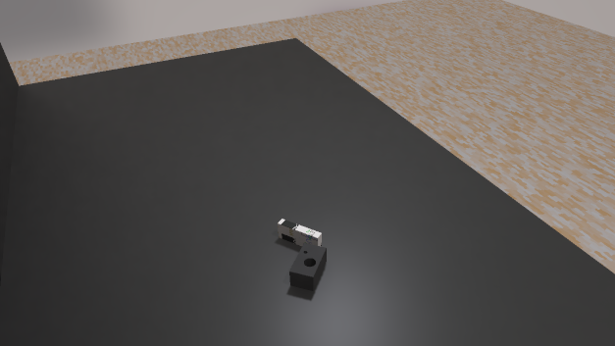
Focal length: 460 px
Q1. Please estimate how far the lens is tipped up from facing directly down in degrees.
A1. 55

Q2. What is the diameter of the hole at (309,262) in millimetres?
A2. 23

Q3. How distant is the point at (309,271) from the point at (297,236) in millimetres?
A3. 113

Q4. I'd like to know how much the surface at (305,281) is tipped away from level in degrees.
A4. 90

